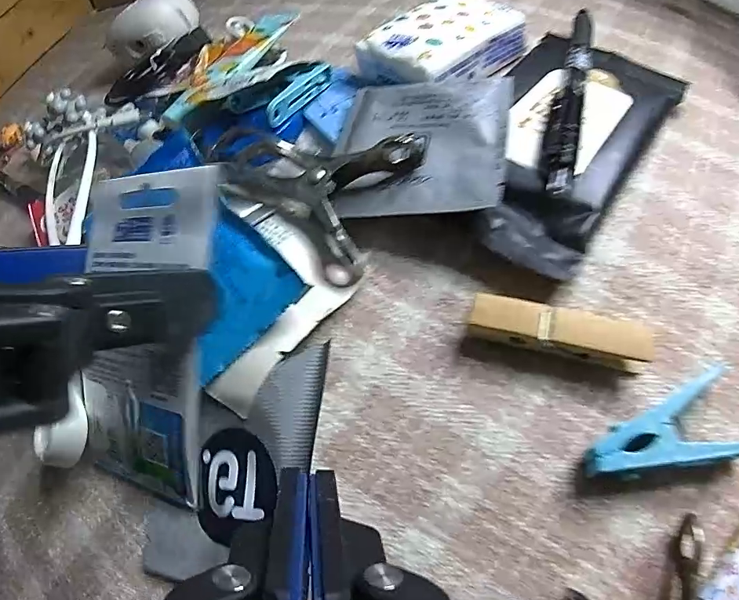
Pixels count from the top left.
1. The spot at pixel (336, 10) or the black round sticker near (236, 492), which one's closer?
Should be the black round sticker near (236, 492).
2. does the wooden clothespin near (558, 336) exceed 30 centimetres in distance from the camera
no
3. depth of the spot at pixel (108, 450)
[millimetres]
Maybe 151 millimetres.
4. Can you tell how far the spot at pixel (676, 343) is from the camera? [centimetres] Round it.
Roughly 14 centimetres.
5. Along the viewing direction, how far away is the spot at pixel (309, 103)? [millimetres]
Depth: 226 millimetres.
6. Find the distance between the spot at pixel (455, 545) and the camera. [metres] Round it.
Close to 0.12 metres.
